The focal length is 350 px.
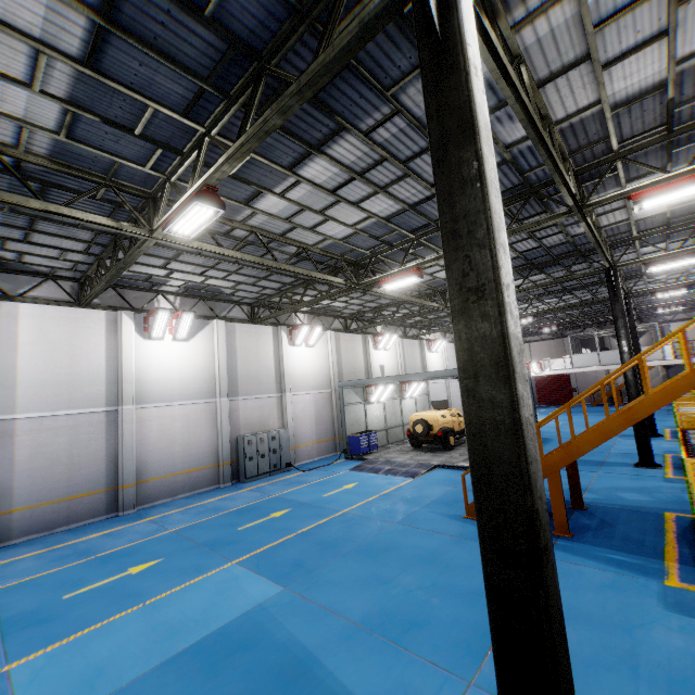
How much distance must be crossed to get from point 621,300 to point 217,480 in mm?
19274

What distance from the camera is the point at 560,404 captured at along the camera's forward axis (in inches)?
1655

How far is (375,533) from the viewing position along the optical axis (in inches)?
377

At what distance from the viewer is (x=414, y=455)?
735 inches

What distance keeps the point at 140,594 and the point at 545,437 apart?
22.2 m

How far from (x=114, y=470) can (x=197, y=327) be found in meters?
6.82

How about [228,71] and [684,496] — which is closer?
[228,71]

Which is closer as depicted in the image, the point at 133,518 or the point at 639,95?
the point at 639,95

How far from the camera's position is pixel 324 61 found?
14.5 feet

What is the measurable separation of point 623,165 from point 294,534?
13453mm

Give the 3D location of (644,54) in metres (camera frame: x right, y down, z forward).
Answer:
(5.06, -4.98, 5.92)

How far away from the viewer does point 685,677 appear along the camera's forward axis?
4414mm

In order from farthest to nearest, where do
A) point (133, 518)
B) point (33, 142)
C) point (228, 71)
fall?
point (133, 518) → point (33, 142) → point (228, 71)

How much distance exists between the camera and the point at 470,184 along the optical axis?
113 inches

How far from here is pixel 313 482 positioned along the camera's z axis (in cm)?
1565

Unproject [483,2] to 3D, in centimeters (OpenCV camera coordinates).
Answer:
(174, -441, 445)

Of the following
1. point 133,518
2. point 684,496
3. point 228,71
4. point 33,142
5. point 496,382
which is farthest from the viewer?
point 133,518

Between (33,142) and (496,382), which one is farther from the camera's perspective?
(33,142)

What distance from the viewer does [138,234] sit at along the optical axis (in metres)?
8.12

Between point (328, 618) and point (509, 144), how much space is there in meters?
10.4

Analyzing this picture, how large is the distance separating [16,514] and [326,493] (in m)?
10.2

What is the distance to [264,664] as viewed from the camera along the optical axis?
17.2 ft

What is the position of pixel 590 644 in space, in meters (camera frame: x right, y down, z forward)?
(3.54, 4.33, 5.07)
